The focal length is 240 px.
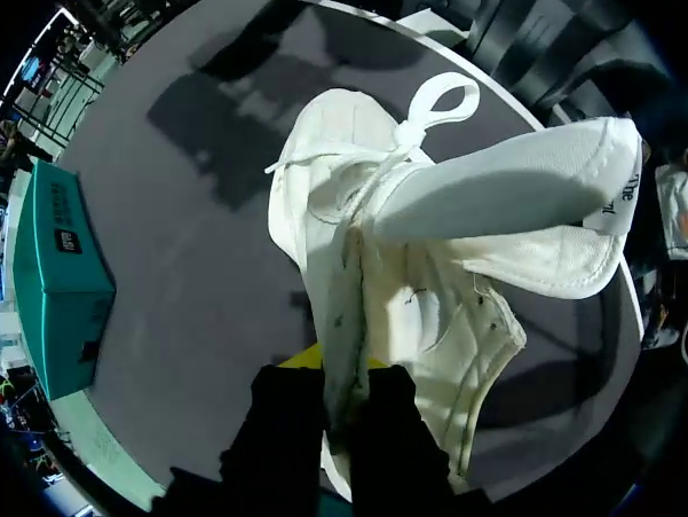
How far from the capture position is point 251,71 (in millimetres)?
263

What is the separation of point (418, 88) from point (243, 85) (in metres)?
0.246

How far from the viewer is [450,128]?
9.85 inches

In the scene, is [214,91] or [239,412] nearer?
[239,412]

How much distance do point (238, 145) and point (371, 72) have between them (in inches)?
7.93

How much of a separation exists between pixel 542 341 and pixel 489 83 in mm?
395

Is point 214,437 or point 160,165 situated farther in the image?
point 160,165

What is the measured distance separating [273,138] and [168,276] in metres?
0.214

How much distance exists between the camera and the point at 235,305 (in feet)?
0.794

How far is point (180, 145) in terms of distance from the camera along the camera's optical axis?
0.843 ft

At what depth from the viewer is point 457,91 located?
0.256 m

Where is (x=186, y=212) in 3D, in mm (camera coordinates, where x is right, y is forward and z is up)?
(-195, 250, 56)

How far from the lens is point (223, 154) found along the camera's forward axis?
0.831ft

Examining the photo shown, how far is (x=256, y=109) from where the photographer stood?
257 mm

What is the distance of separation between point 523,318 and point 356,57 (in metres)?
0.416

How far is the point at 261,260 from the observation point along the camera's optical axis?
0.244 metres

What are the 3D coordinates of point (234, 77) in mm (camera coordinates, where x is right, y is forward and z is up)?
(-167, 263, 273)

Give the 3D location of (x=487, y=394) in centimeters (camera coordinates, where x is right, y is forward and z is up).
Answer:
(17.7, 22.7, -16.9)

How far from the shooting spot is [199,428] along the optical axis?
0.232 metres

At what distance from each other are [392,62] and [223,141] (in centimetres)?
25.8
